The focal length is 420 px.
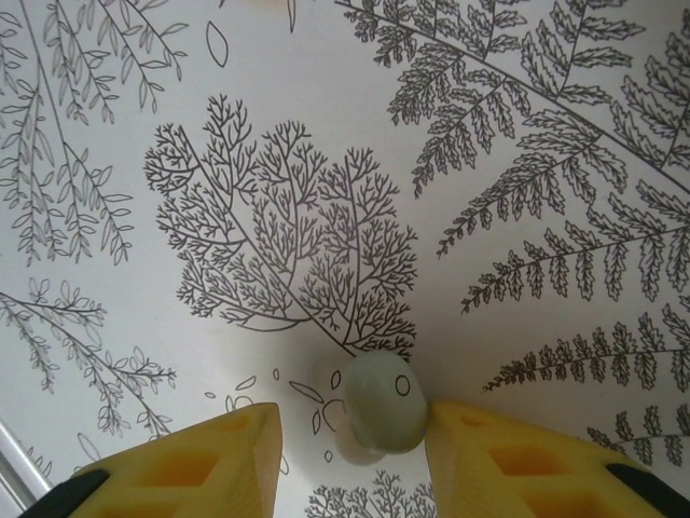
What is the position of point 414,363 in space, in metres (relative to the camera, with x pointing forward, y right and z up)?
(0.092, 0.014, -0.023)

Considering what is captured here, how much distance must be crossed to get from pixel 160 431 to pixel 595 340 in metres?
0.112

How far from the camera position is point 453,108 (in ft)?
0.261

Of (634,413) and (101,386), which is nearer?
(634,413)

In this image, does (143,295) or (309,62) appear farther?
(143,295)

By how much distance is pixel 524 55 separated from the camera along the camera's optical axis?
0.075 m

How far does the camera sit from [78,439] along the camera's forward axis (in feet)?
0.416

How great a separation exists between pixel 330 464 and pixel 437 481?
3.0 centimetres

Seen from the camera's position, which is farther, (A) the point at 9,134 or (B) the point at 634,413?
(A) the point at 9,134

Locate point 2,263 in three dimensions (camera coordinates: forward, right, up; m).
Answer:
(0.121, -0.100, -0.001)

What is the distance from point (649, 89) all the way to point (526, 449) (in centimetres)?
6.5

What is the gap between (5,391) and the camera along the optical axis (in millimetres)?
132

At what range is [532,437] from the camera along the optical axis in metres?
0.072

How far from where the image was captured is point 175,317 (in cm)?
10.7

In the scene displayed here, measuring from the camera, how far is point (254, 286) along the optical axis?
0.325 ft

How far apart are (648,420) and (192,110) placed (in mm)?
115

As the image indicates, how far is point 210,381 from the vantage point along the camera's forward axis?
4.26 inches

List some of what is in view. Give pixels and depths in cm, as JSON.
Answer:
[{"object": "pale earbud", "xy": [377, 417], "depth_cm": 8.6}]
